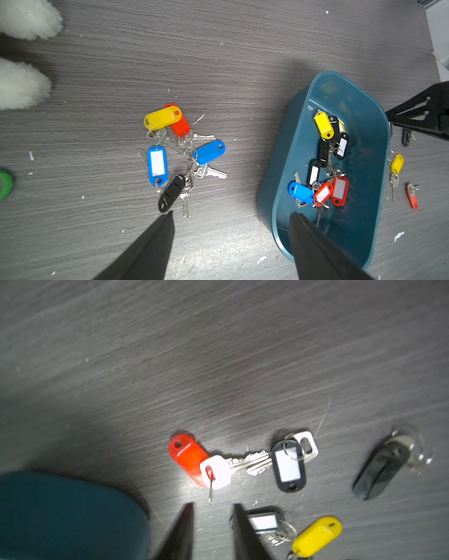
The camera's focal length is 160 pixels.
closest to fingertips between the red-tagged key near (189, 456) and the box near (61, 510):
The red-tagged key
